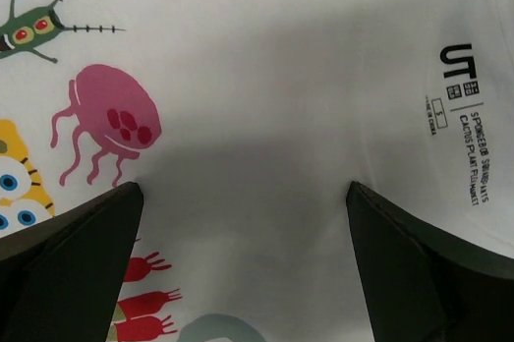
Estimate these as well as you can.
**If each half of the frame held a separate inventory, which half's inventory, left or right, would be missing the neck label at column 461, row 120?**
Left.

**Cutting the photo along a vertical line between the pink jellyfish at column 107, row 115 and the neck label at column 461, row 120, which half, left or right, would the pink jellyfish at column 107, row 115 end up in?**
Left.

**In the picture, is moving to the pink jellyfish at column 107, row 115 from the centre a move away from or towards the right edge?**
Away from.

